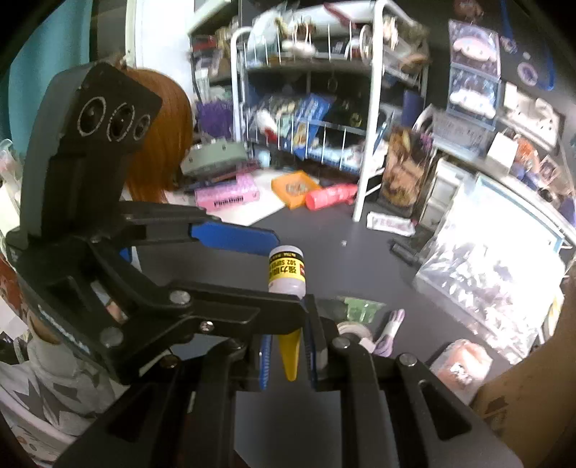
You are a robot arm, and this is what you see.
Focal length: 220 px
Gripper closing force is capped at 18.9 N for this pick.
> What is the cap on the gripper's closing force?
18.9 N
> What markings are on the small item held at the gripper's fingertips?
It has a yellow band with dark printed markings on it.
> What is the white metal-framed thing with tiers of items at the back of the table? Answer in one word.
Rack
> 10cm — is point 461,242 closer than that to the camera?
No
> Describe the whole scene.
A black robotic gripper holds a small white and yellow item above a dark, cluttered table. Around it are packets, small boxes, clear plastic bags and a white rack filled with assorted goods. A cardboard-coloured object stands at the lower right.
